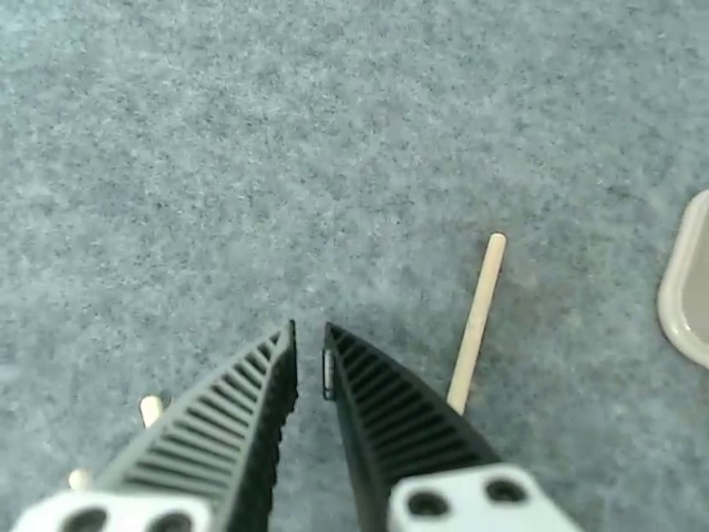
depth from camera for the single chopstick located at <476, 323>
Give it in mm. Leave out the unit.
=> 165
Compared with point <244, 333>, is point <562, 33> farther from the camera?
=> yes
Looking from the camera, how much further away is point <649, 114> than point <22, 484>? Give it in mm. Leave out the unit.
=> 36
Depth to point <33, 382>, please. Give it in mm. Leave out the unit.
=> 156
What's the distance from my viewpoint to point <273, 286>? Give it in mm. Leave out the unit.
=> 166
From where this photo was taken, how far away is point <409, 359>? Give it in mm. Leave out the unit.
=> 164
